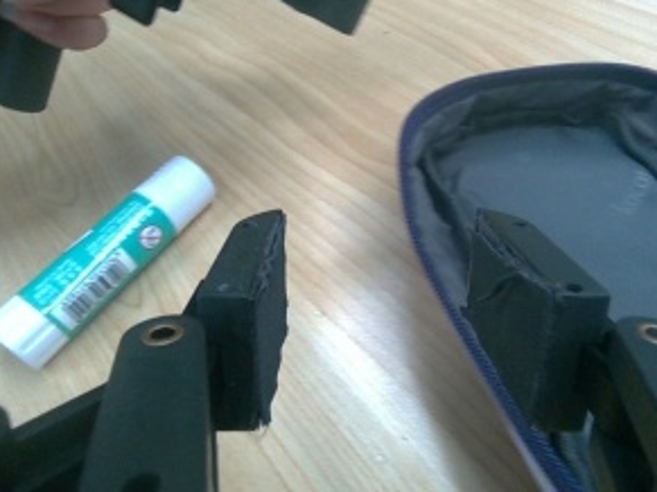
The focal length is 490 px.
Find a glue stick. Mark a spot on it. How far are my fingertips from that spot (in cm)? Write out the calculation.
Where the fingertips would meet: pixel (376, 249), depth ≈ 11.2 cm
Glue stick: pixel (48, 312), depth ≈ 17.1 cm
Forward = object depth - fingertip depth = 17.1 - 11.2 = 5.9 cm
Right of the fingertips ≈ -11.0 cm
Down from the fingertips ≈ 2.6 cm
Straight-line distance = √(forward² + right² + down²) = √(5.9² + (-11.0)² + 2.6²) = 12.8 cm
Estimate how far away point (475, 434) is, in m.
0.152
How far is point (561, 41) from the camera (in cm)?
28.8
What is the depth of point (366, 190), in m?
0.223
